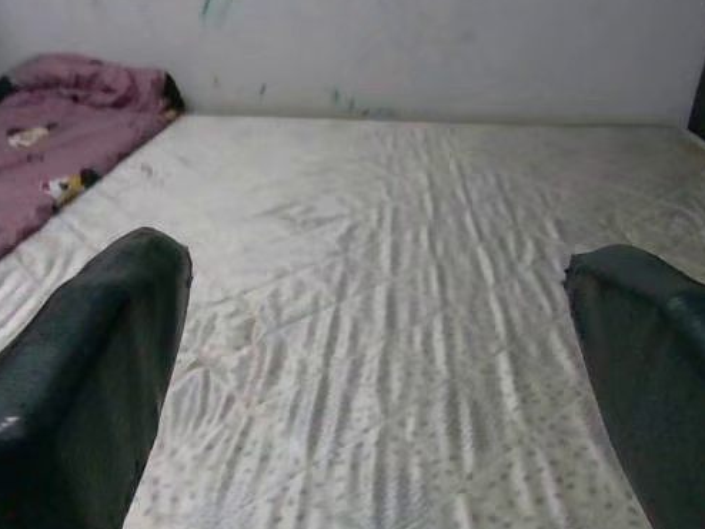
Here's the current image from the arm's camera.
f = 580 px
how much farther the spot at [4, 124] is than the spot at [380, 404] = 66.5 cm
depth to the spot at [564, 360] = 68.1 cm
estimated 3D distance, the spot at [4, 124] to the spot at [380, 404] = 114.8 cm
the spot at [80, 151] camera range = 114.6 cm
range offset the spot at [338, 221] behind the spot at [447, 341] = 25.3 cm
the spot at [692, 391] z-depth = 7.2 cm
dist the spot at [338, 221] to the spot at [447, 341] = 32.9 cm
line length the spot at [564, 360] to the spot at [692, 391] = 64.9 cm
